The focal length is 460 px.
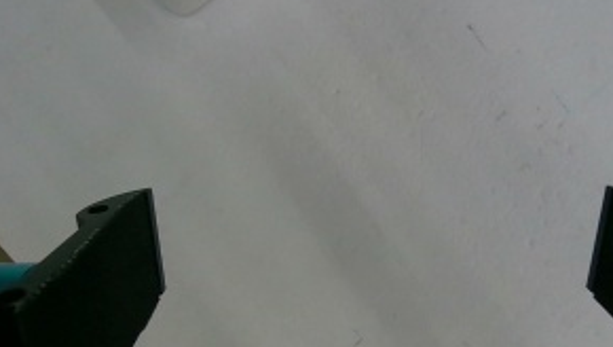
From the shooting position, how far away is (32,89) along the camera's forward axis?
0.217 metres

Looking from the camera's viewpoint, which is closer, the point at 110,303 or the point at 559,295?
the point at 110,303

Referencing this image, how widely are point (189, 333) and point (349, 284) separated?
7.9 cm

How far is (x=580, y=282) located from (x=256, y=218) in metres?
0.158

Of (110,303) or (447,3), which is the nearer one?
(110,303)

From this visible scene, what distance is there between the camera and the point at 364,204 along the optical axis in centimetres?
21.5

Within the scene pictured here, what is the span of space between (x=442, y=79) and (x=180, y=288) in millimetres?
158

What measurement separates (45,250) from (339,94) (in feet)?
0.511

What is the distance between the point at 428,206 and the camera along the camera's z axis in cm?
21.5

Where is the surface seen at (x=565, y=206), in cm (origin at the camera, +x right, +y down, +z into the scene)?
(12.4, 1.6, 21.4)

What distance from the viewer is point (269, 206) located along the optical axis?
0.709 ft

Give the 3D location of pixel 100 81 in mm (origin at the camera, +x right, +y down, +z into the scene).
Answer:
(-96, -43, 217)

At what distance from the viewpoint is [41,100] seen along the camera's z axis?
217mm

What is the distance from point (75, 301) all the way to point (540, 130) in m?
0.209

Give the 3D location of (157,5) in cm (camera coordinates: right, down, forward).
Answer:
(-6.9, -7.8, 21.6)

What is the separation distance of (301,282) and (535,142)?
130 millimetres

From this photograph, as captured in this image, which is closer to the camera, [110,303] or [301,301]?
[110,303]

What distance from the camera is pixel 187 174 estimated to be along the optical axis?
0.710 ft

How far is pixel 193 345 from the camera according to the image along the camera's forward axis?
217 millimetres

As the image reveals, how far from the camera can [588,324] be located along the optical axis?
0.705ft

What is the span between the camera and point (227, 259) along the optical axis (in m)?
0.217
